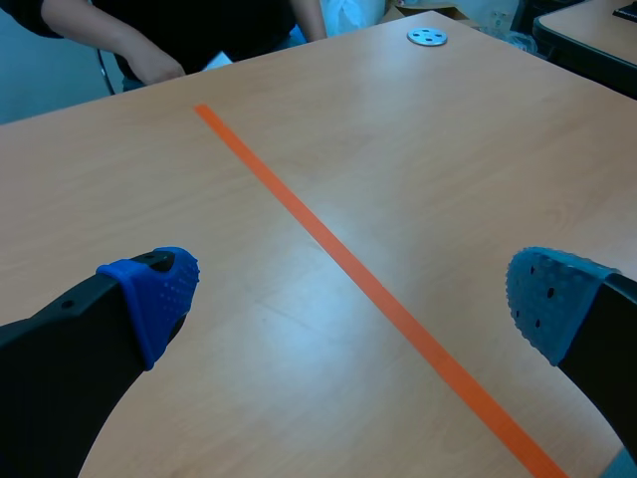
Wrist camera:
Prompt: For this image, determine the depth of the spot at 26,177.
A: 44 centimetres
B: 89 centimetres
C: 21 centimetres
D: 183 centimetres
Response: A

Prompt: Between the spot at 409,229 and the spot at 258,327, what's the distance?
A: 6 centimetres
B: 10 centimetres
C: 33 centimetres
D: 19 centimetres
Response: D

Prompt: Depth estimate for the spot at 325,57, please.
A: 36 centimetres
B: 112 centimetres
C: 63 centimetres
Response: C

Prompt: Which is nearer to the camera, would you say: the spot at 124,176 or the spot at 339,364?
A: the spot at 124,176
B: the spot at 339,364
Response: B

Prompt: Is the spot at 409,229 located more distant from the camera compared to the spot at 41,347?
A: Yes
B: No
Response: A

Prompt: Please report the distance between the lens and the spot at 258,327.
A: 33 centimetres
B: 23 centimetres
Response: A

